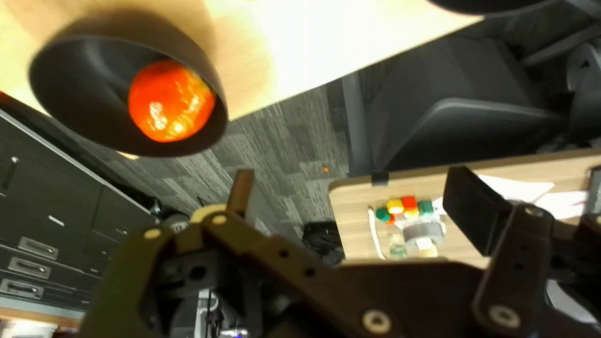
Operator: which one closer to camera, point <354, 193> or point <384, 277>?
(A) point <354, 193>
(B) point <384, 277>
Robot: (B) point <384, 277>
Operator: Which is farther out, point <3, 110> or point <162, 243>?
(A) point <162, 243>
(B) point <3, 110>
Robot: (B) point <3, 110>
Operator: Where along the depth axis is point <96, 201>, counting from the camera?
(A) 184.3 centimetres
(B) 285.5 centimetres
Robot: (A) 184.3 centimetres
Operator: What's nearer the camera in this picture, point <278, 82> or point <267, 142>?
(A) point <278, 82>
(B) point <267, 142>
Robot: (A) point <278, 82>
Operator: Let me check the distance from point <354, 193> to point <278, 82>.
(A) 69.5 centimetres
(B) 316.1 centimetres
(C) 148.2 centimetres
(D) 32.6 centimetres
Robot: (A) 69.5 centimetres
